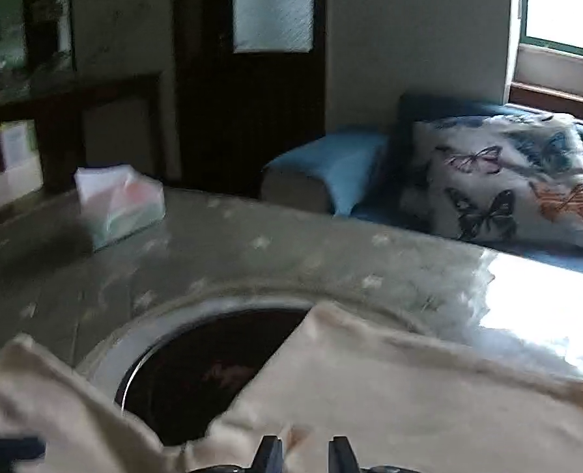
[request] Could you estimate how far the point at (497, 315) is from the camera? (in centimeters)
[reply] Approx. 42.9 centimeters
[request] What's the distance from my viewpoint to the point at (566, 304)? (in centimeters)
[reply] Approx. 44.9 centimeters
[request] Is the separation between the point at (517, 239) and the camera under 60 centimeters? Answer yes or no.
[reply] No
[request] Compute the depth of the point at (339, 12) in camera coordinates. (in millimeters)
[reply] Approx. 1909 millimeters
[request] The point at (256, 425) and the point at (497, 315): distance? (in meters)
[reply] Approx. 0.261 meters
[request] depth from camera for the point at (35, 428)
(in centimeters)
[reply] Approx. 29.3 centimeters
